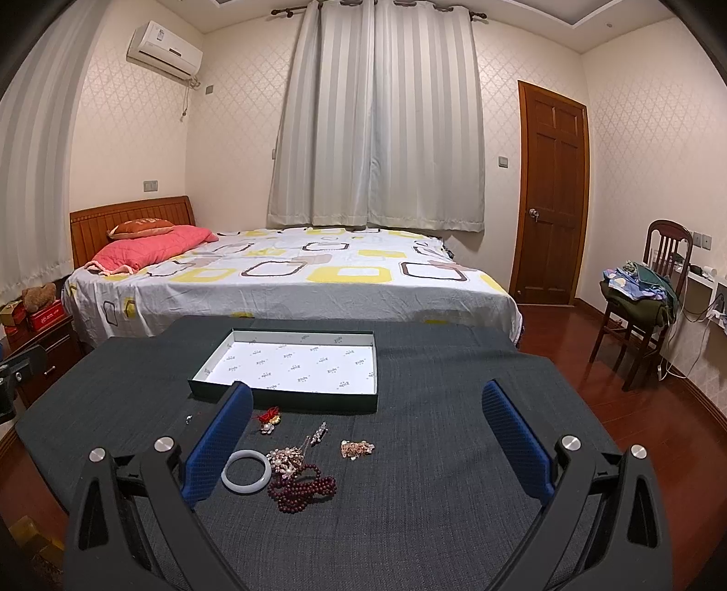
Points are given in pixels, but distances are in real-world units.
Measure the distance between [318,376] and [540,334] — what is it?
1.868 m

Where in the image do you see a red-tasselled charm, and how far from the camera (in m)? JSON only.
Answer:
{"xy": [268, 418], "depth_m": 0.370}

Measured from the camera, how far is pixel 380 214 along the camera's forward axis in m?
2.064

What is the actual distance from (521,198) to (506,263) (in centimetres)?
57.9

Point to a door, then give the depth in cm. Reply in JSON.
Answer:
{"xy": [552, 199], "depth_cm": 197.0}

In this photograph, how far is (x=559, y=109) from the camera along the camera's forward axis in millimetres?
1672

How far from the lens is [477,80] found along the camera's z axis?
1645mm

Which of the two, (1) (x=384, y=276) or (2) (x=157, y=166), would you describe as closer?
(1) (x=384, y=276)

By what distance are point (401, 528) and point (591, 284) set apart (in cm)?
285.9

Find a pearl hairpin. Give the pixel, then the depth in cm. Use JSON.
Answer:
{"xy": [294, 454], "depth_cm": 31.7}

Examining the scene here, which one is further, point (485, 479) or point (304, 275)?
point (304, 275)

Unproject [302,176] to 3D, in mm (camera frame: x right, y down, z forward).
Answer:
(-468, -917, 2005)

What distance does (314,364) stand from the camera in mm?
532

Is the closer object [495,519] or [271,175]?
[495,519]

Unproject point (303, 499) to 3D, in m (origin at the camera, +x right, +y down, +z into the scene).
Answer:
(-0.070, 0.232, 0.256)

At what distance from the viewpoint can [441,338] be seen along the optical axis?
64.9 cm

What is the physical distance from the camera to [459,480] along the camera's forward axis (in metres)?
0.280

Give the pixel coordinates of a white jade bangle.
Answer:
(246, 471)

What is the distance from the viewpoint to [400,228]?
210.2 centimetres

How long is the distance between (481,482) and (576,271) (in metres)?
2.751

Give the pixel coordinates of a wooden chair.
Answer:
(657, 227)

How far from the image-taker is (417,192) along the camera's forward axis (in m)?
1.969
